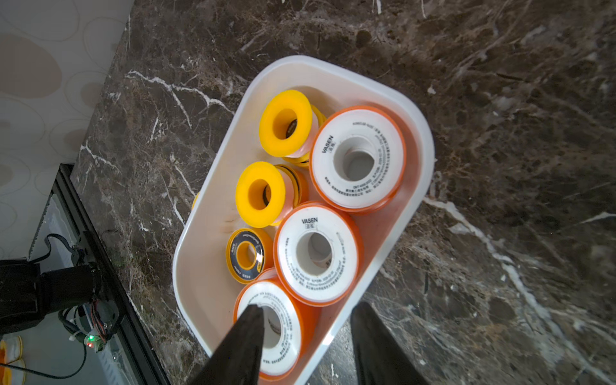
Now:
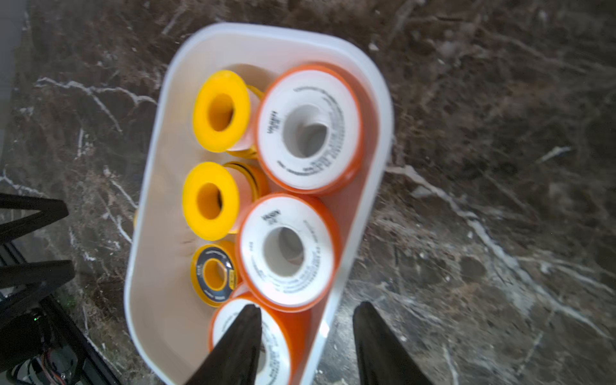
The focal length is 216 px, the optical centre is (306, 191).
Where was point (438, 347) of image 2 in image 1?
[456, 378]
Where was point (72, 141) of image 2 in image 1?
[147, 126]
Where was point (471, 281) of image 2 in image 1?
[498, 322]
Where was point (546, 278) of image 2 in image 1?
[578, 336]
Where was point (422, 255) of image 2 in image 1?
[452, 287]
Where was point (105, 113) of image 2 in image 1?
[179, 108]
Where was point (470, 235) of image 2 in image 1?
[503, 278]
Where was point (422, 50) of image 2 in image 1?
[478, 101]
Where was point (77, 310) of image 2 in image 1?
[125, 271]
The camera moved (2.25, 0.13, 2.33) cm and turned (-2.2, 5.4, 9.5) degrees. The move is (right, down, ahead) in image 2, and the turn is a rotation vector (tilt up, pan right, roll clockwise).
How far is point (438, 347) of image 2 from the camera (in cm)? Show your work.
In image 1: (456, 378)
Lens distortion: small, but non-square pixels can throw off triangulation
Depth ≈ 15.9 cm
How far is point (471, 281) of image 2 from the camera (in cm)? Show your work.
In image 1: (498, 322)
Lens distortion: small, but non-square pixels can throw off triangulation
Depth ≈ 15.1 cm
